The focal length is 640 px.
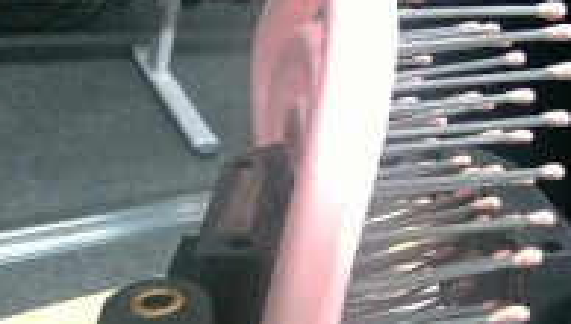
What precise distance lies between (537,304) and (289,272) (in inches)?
1.36

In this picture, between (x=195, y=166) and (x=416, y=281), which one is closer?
(x=416, y=281)

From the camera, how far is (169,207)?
1.45m

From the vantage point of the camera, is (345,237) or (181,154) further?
(181,154)

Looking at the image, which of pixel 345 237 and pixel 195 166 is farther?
pixel 195 166

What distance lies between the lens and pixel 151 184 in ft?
4.92

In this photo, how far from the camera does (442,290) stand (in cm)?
8.2

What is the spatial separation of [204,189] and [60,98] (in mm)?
471

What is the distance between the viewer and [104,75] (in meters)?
1.80

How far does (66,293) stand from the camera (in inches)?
47.40

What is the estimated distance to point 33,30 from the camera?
6.199 ft

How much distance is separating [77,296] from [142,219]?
0.24 metres

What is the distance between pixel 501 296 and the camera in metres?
0.08

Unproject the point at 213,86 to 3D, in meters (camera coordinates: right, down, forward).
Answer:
(-0.212, -0.220, 1.906)

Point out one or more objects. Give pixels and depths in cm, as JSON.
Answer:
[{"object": "hairbrush", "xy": [331, 237], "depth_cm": 6.6}]

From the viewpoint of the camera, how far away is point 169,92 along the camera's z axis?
1742 mm

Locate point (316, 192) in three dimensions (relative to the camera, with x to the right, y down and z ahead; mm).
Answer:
(3, 3, 67)

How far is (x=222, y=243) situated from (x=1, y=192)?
1.40m
